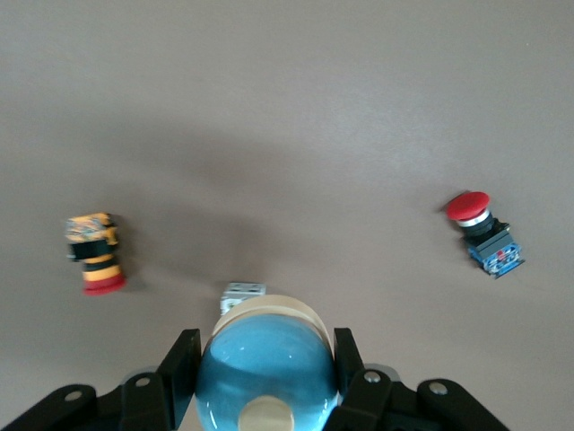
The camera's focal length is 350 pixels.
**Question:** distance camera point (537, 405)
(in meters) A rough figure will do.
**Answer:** The camera is 0.38 m from point (537, 405).

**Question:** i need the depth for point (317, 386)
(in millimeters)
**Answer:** I'd say 130 mm.

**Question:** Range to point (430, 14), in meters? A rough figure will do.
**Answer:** It's about 0.30 m away.

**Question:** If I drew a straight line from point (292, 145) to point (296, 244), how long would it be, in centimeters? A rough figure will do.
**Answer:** Looks like 10 cm.

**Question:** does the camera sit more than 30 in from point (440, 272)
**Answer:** No

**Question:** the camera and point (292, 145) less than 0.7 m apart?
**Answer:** Yes

